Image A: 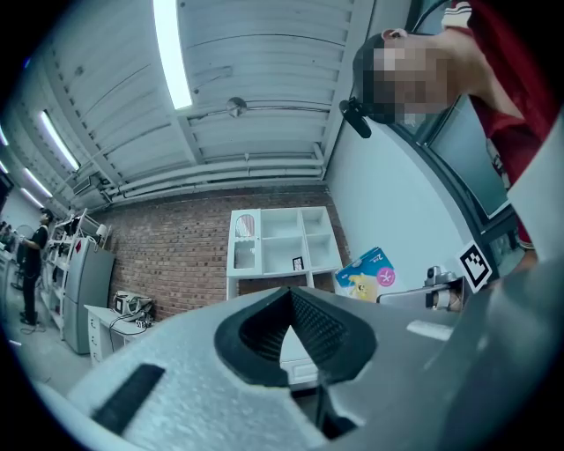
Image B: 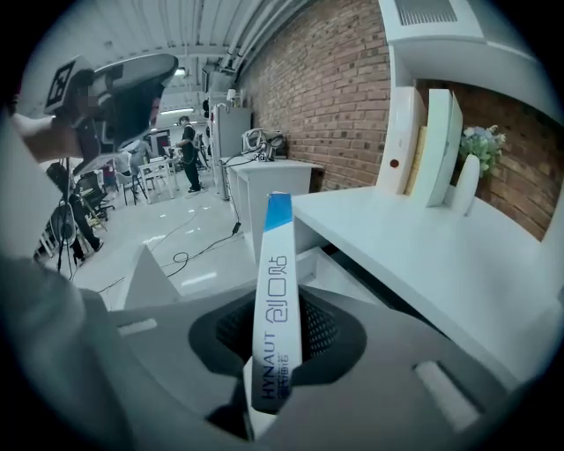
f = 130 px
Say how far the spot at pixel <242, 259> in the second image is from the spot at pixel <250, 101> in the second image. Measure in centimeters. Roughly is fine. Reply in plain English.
The spot at pixel <250, 101> in the second image lies at a distance from the spot at pixel <242, 259> in the second image of about 244 cm.
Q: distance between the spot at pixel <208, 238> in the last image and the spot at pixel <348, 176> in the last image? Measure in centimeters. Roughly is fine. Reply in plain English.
The spot at pixel <208, 238> in the last image and the spot at pixel <348, 176> in the last image are 139 cm apart.
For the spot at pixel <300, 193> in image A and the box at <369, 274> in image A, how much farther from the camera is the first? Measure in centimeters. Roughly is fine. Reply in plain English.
Relative to the box at <369, 274> in image A, the spot at pixel <300, 193> in image A is further back by 172 cm.
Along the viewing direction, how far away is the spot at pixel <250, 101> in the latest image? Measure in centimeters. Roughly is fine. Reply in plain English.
The distance from the camera to the spot at pixel <250, 101> in the latest image comes out to 177 cm.
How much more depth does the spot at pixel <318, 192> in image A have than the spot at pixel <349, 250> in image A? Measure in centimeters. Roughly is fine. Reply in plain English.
Along the optical axis, the spot at pixel <318, 192> in image A is offset behind the spot at pixel <349, 250> in image A by 41 cm.
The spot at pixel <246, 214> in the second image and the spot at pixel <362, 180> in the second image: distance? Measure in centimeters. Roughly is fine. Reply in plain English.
The Euclidean distance from the spot at pixel <246, 214> in the second image to the spot at pixel <362, 180> in the second image measures 91 cm.
